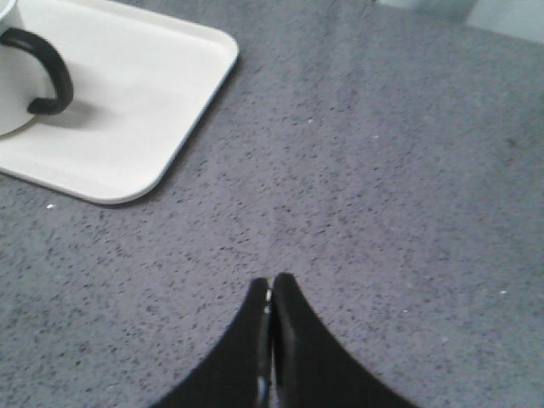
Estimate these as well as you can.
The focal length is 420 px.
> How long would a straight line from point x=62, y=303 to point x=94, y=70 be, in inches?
8.8 in
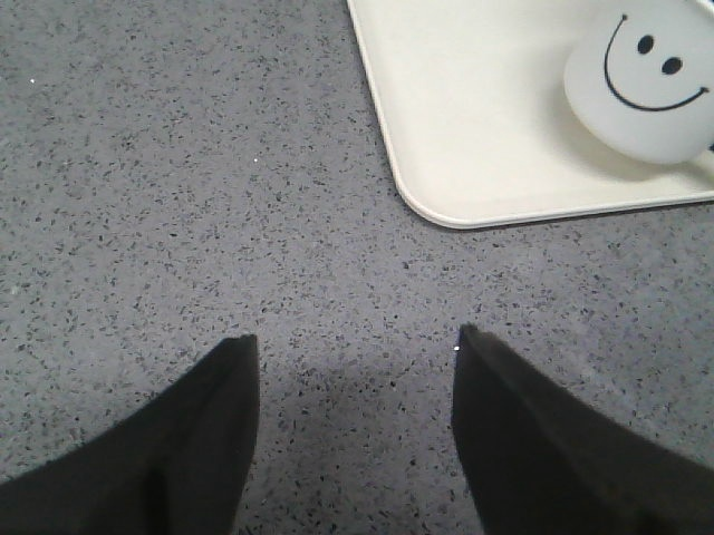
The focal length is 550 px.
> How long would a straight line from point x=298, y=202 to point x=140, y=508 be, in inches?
8.8 in
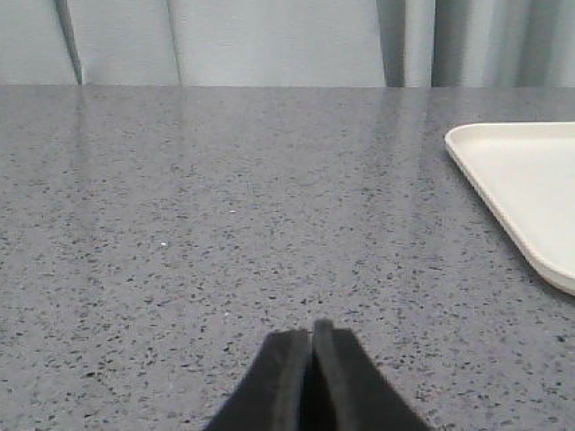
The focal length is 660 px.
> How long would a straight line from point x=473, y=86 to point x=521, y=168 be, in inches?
8.8 in
